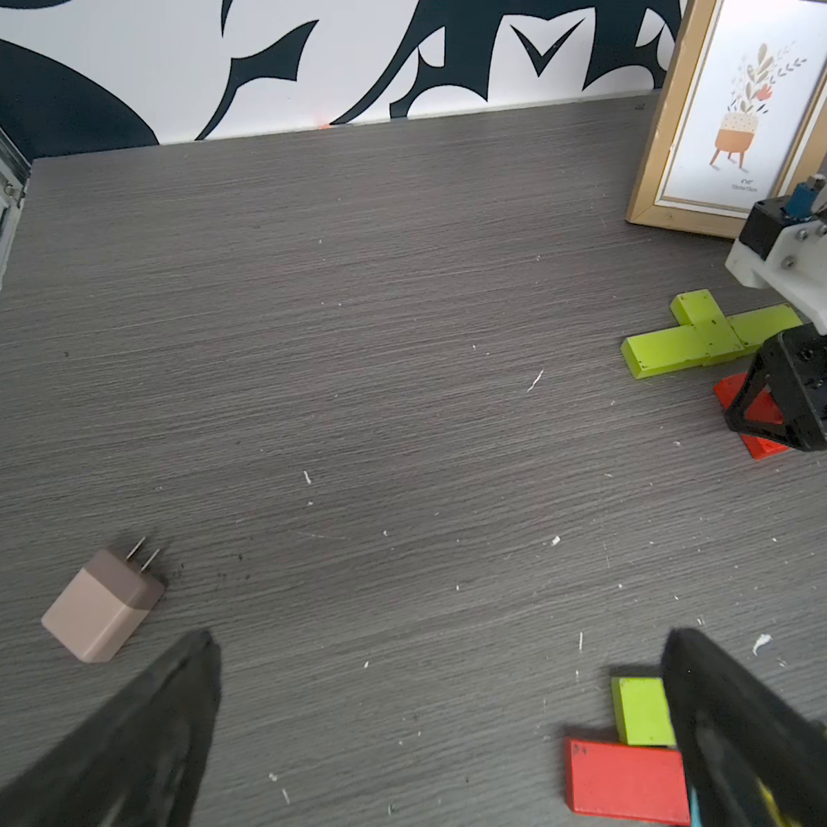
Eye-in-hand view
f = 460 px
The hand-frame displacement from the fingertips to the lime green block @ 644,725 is 11.6 centimetres to the right, 17.6 centimetres down and 8.8 centimetres forward.
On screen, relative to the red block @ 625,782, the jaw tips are higher.
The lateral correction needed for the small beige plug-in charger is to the left.
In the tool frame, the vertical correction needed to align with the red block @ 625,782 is 19.0 centimetres down.
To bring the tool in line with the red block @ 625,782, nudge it right.
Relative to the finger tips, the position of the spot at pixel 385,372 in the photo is higher.
